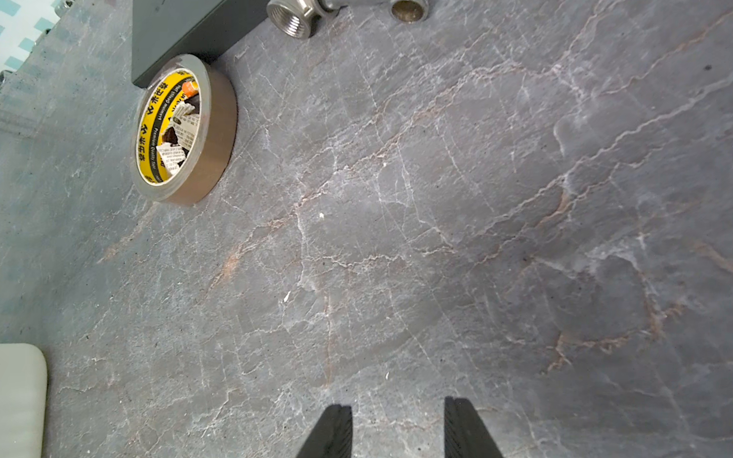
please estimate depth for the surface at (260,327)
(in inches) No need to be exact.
The surface at (260,327) lies at roughly 8 inches from the camera.
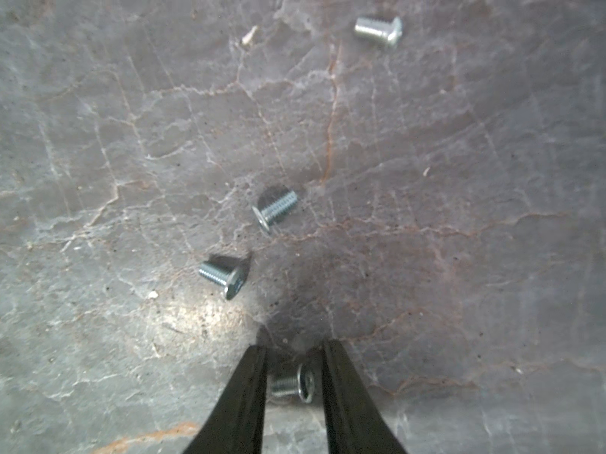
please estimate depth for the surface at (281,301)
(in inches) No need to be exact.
The surface at (281,301) lies at roughly 4 inches from the camera.
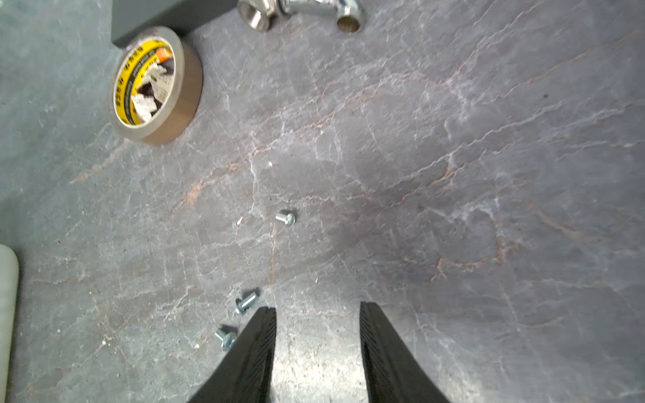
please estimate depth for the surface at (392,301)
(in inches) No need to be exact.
The surface at (392,301) lies at roughly 5 inches from the camera.
